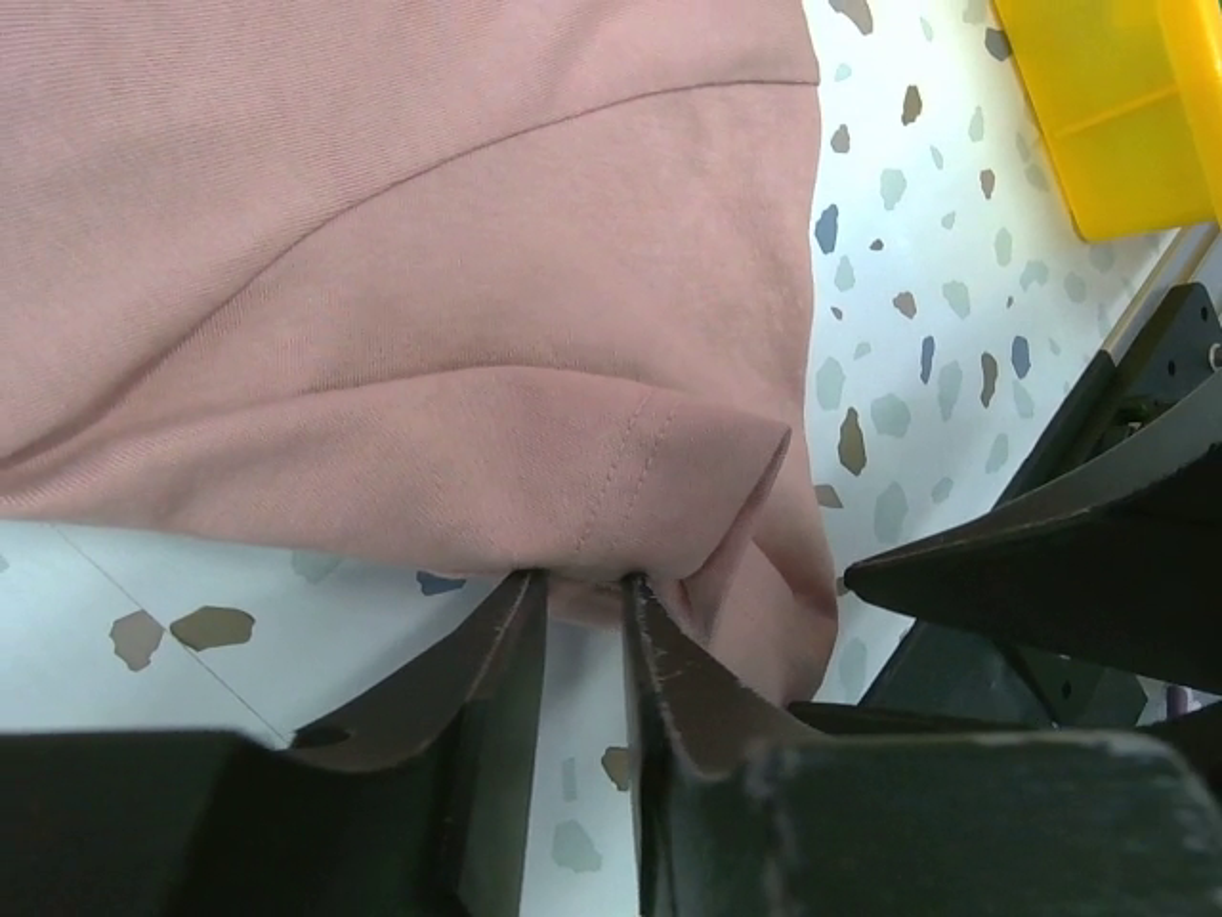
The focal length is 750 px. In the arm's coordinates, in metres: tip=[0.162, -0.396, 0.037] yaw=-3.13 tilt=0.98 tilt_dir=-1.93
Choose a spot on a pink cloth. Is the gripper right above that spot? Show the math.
Pink cloth: at (430, 285)
Going straight down, the gripper lands at: (581, 587)
Error right in the picture ≈ -0.026 m
Error up in the picture ≈ 0.061 m
Picture right, in the arm's axes = (cos(yaw), sin(yaw)) = (cos(-3.13), sin(-3.13)) = (-1.000, -0.012)
Picture up, in the arm's axes = (-sin(yaw), cos(yaw)) = (0.012, -1.000)
Move = error right × picture right + error up × picture up = -0.026 × (-1.000, -0.012) + 0.061 × (0.012, -1.000) = (0.027, -0.061) m
Target = tip + move = (0.162, -0.396) + (0.027, -0.061) = (0.189, -0.457) m
Length of the move = √(0.027² + (-0.061)²) = 0.067 m
Lined up (within 0.02 m)? 0.067 ≥ 0.02, so no
